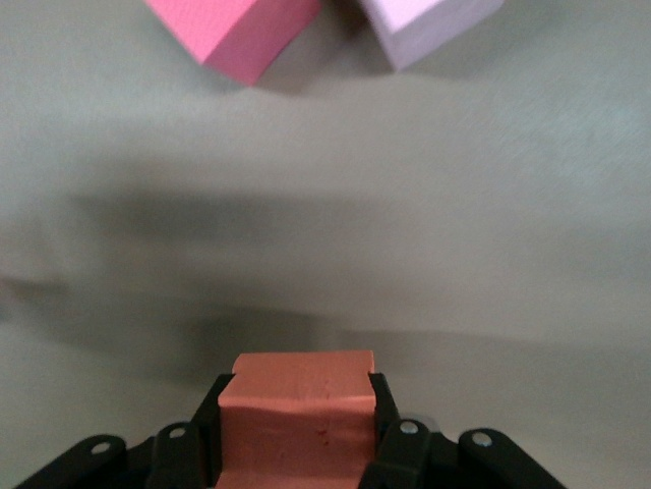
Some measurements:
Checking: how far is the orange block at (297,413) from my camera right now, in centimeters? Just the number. 13.0
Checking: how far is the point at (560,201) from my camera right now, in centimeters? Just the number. 21.4
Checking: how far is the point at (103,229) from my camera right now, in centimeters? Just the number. 27.5
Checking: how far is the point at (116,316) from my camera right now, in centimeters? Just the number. 28.5
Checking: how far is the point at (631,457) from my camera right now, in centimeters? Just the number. 23.0
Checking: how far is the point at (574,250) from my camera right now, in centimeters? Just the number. 21.6
